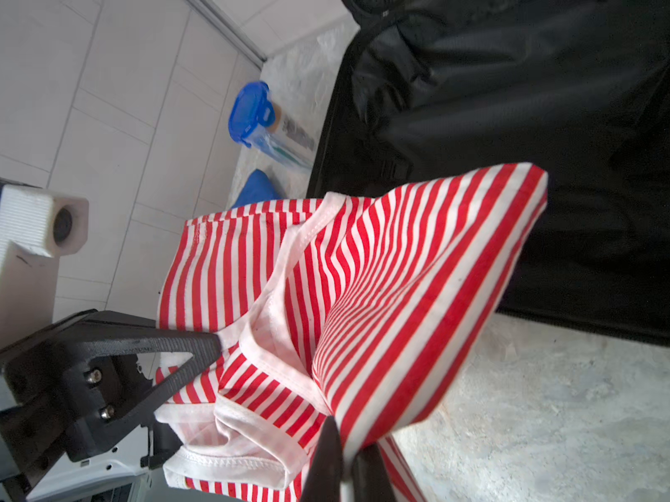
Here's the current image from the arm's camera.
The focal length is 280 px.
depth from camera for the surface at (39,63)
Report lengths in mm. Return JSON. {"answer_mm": 529}
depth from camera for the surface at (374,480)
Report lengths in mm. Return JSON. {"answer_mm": 60}
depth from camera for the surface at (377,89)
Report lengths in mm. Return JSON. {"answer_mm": 399}
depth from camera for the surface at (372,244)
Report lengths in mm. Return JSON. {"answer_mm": 171}
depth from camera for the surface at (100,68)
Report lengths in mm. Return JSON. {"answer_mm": 588}
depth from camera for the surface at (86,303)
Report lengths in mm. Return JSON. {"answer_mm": 602}
